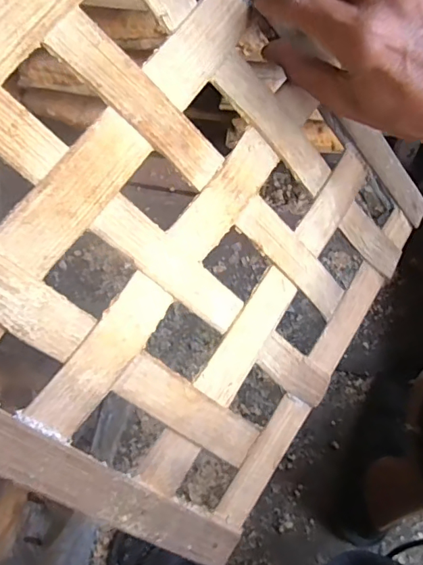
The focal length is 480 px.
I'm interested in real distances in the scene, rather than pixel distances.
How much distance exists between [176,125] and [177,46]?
1.79 inches

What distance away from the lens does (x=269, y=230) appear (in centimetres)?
32.6

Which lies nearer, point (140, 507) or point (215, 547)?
point (140, 507)

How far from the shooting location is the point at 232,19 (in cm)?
30.0

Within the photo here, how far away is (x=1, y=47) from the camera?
9.32 inches

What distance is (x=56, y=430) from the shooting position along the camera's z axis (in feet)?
0.880

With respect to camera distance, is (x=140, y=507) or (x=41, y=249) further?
(x=140, y=507)

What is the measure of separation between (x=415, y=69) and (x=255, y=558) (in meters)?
0.664

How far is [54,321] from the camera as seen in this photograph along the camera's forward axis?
10.29 inches

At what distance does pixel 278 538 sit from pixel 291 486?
2.81 inches

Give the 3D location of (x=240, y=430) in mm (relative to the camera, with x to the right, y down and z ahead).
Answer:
(21, 101, 330)

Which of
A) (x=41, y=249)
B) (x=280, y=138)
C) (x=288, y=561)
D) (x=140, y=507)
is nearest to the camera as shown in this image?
(x=41, y=249)

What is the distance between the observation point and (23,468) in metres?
0.257

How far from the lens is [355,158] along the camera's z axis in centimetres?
36.7

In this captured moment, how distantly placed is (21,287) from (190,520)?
7.24 inches

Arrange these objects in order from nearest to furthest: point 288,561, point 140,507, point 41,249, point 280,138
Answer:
point 41,249 < point 140,507 < point 280,138 < point 288,561

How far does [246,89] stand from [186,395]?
19.7cm

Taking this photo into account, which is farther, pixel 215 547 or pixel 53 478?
pixel 215 547

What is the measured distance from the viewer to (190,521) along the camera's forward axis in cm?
31.5

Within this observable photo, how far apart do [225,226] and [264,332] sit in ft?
0.262

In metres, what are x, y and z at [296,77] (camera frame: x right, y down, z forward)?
(0.056, -0.133, 0.310)

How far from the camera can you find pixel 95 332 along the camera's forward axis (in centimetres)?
27.2

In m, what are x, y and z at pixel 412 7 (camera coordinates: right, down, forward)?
(0.102, -0.139, 0.236)
